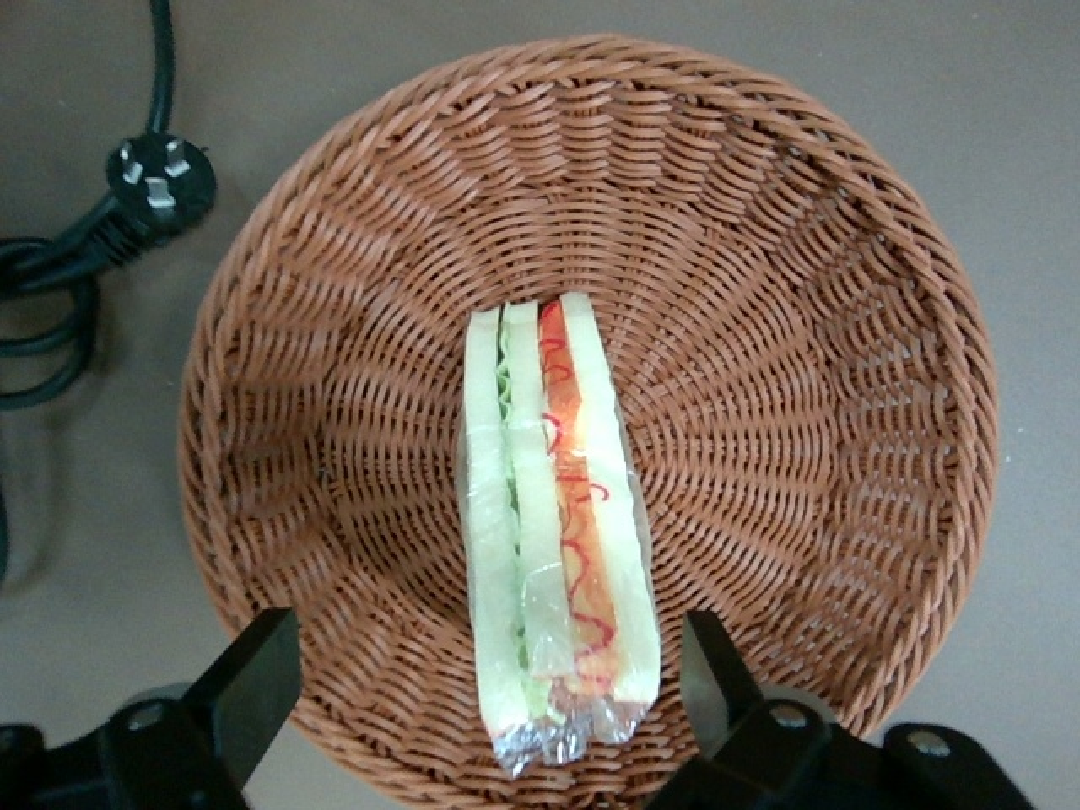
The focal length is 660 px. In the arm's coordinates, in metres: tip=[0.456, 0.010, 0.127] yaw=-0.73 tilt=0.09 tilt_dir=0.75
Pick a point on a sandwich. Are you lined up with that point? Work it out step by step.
Sandwich: at (557, 523)
Where the gripper would land: (500, 595)
Offset right in the image ≈ 0.017 m
Offset up in the image ≈ 0.017 m
Image right, in the arm's axes = (cos(yaw), sin(yaw)) = (cos(-0.73), sin(-0.73)) = (0.745, -0.667)
Image up, in the arm's axes = (-sin(yaw), cos(yaw)) = (0.667, 0.745)
Move = offset right * image right + offset up * image up = 0.017 * (0.745, -0.667) + 0.017 * (0.667, 0.745) = (0.024, 0.001) m
New position = tip + move = (0.456, 0.010) + (0.024, 0.001) = (0.480, 0.011) m
Distance to move = sqrt(0.024^2 + 0.001^2) = 0.024 m
Lined up (within 0.02 m)? 0.024 >= 0.02, so no
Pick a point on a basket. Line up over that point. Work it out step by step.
Basket: at (810, 338)
Where the gripper would land: (500, 595)
Offset right in the image ≈ 0.124 m
Offset up in the image ≈ 0.074 m
Image right, in the arm's axes = (cos(yaw), sin(yaw)) = (cos(-0.73), sin(-0.73)) = (0.745, -0.667)
Image up, in the arm's axes = (-sin(yaw), cos(yaw)) = (0.667, 0.745)
Move = offset right * image right + offset up * image up = 0.124 * (0.745, -0.667) + 0.074 * (0.667, 0.745) = (0.142, -0.028) m
New position = tip + move = (0.456, 0.010) + (0.142, -0.028) = (0.598, -0.018) m
Distance to move = sqrt(0.142^2 + (-0.028)^2) = 0.145 m
Lined up to begin with (within 0.02 m)? 0.145 >= 0.02, so no
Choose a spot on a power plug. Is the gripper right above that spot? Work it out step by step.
Power plug: at (161, 179)
Where the gripper would land: (500, 595)
Offset right in the image ≈ -0.128 m
Offset up in the image ≈ 0.134 m
Image right, in the arm's axes = (cos(yaw), sin(yaw)) = (cos(-0.73), sin(-0.73)) = (0.745, -0.667)
Image up, in the arm's axes = (-sin(yaw), cos(yaw)) = (0.667, 0.745)
Move = offset right * image right + offset up * image up = -0.128 * (0.745, -0.667) + 0.134 * (0.667, 0.745) = (-0.006, 0.185) m
New position = tip + move = (0.456, 0.010) + (-0.006, 0.185) = (0.450, 0.195) m
Distance to move = sqrt((-0.006)^2 + 0.185^2) = 0.185 m
Lined up (within 0.02 m)? 0.185 >= 0.02, so no
